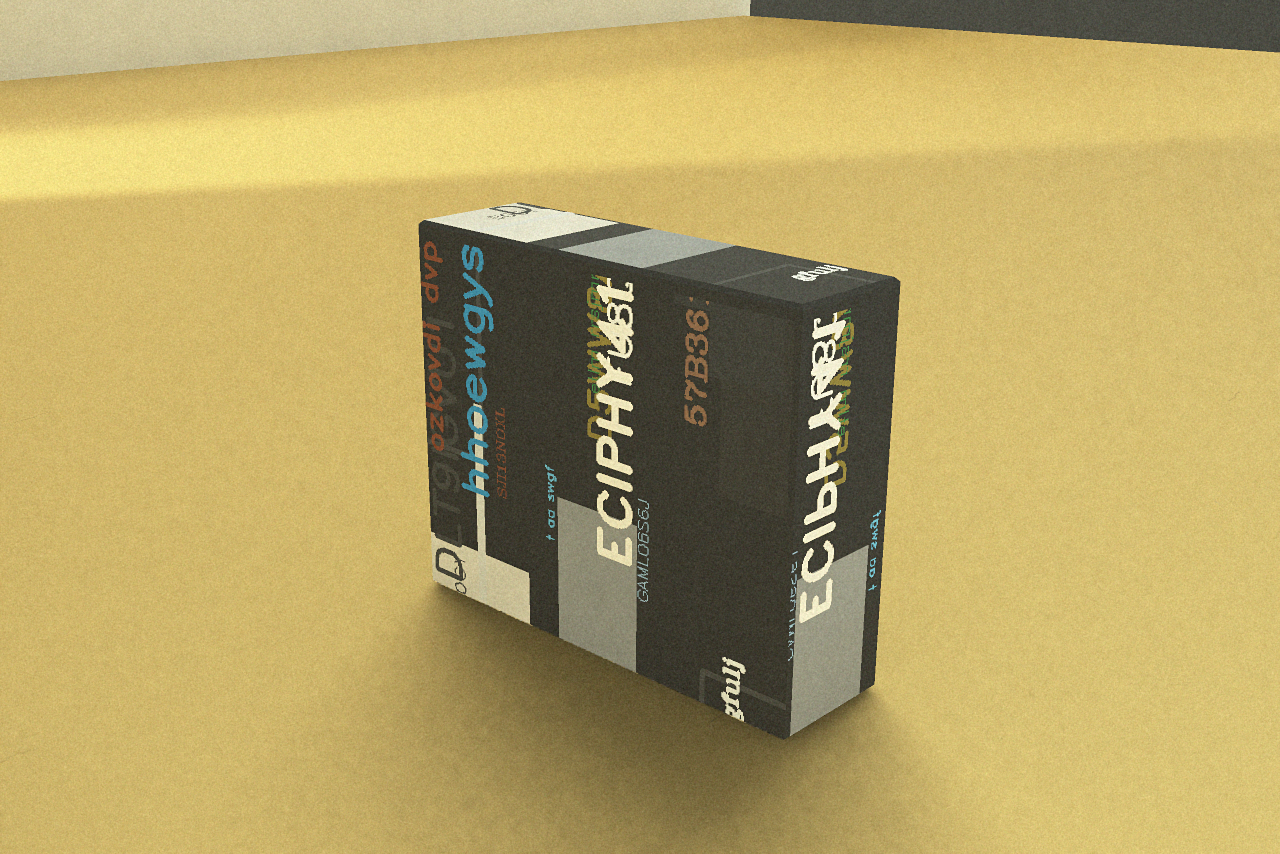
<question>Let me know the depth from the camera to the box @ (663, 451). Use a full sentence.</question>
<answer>The box @ (663, 451) lies at roughly 26.0 centimeters from the camera.</answer>
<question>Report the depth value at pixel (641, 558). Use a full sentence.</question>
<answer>Looking through the camera, pixel (641, 558) is about 27.0 centimeters away.</answer>
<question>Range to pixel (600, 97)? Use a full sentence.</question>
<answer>Looking through the camera, pixel (600, 97) is about 106.1 centimeters away.</answer>
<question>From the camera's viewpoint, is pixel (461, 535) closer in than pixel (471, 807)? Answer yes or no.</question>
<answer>no</answer>
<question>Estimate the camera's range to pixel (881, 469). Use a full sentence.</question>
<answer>The depth at pixel (881, 469) is 26.0 centimeters.</answer>
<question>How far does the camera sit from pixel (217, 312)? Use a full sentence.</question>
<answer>Seen from the camera, pixel (217, 312) lies at a depth of 51.6 centimeters.</answer>
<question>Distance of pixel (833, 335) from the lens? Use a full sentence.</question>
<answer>Pixel (833, 335) is at a depth of 24.0 centimeters.</answer>
